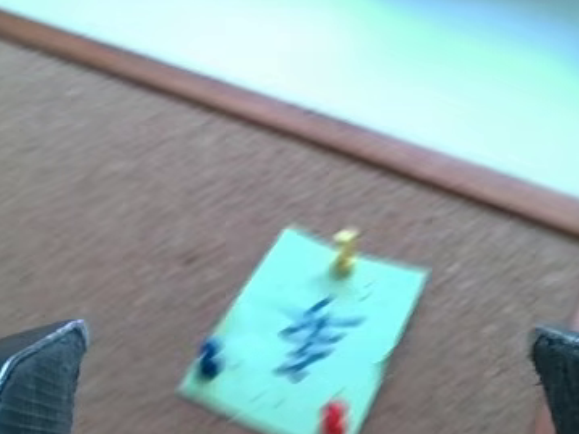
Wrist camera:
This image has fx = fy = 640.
Going from the bottom of the image toward the top, which do you get to later: the yellow pushpin at pixel <345, 237> or the blue pushpin at pixel <210, 363>?
the yellow pushpin
To start with the rightmost of the two items in the image, which should the arm pick up, the blue pushpin at pixel <210, 363> or the yellow pushpin at pixel <345, 237>?
the yellow pushpin
If a cover slid in from the right edge of the image, would the red pushpin at pixel <334, 410> be hidden before or after the blue pushpin at pixel <210, 363>?
before
